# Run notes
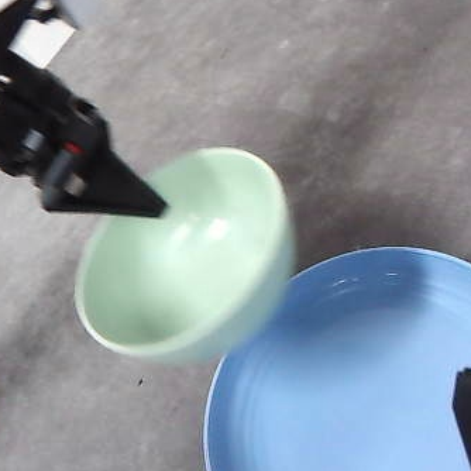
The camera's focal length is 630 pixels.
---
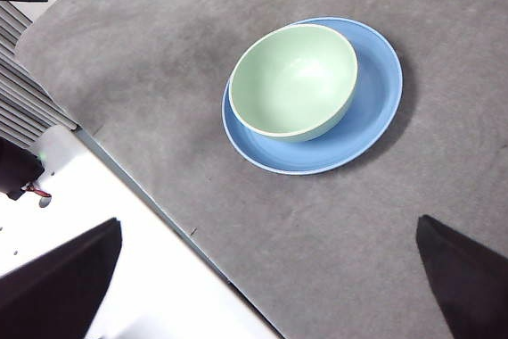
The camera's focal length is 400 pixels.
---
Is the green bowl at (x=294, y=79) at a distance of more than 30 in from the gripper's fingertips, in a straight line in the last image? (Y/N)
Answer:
N.
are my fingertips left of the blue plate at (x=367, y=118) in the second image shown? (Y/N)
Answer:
Y.
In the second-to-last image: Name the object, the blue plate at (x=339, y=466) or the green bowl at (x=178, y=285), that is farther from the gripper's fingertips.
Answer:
The green bowl.
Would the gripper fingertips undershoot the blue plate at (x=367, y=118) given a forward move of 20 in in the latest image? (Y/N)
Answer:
N.
